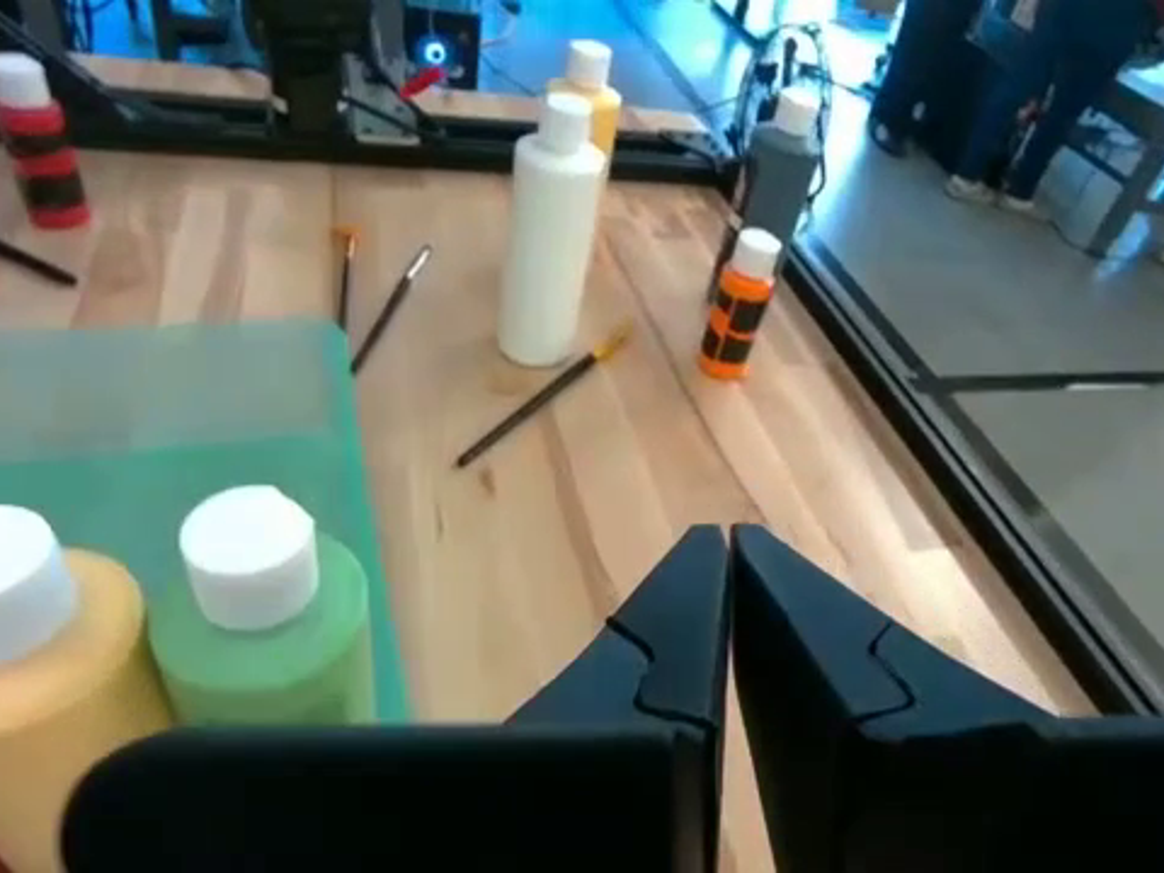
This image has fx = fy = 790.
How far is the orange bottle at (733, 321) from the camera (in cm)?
52.7
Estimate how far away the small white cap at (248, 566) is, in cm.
18.2
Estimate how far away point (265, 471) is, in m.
0.398
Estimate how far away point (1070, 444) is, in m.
2.127
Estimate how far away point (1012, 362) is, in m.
2.404
